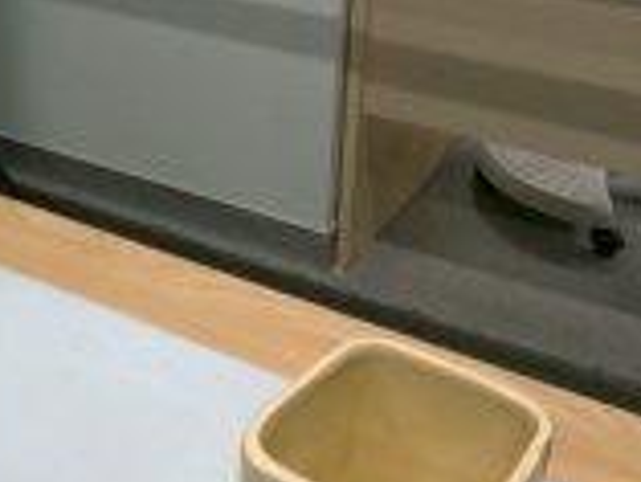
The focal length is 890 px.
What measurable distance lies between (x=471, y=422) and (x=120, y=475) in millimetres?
177

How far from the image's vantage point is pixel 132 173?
1.869 metres

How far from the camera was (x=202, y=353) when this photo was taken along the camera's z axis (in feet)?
1.589

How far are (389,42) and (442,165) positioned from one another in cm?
69.9

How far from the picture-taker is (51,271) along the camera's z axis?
58.4 centimetres

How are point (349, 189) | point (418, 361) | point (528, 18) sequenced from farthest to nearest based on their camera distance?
point (349, 189)
point (528, 18)
point (418, 361)

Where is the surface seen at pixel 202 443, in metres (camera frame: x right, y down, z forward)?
(-0.057, 0.098, 0.423)

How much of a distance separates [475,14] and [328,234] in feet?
1.649

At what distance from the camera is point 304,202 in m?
1.701

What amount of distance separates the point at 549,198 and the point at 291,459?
162.5 cm

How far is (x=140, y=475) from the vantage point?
1.318 ft

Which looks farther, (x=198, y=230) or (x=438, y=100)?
(x=198, y=230)

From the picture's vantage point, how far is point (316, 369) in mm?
300

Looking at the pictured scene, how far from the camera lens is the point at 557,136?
1.443 meters

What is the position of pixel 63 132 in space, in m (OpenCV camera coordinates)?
(-0.552, -0.231, 1.903)

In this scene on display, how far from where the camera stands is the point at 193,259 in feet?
5.866

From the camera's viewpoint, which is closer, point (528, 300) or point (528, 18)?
point (528, 18)

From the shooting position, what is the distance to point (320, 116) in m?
1.598

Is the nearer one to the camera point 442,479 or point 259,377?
point 442,479

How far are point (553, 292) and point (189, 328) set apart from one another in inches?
51.06

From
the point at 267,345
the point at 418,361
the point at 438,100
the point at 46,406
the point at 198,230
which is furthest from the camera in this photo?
the point at 198,230

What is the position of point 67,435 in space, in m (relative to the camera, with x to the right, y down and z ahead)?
(-0.123, 0.094, 0.422)

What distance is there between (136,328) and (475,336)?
1.160 meters
